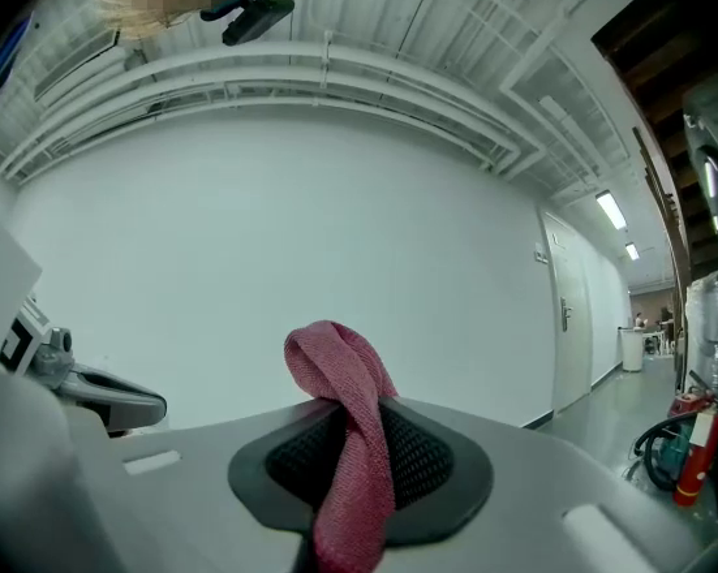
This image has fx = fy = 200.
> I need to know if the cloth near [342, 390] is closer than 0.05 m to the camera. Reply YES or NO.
NO
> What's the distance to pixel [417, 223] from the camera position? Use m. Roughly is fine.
Pixel [417, 223] sits about 1.17 m away.
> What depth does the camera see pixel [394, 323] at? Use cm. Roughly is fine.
Its depth is about 99 cm.
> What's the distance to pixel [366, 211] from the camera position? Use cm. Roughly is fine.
It's 111 cm away.
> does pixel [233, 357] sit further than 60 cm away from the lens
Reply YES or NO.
YES
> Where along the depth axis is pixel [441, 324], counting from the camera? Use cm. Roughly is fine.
105 cm from the camera.
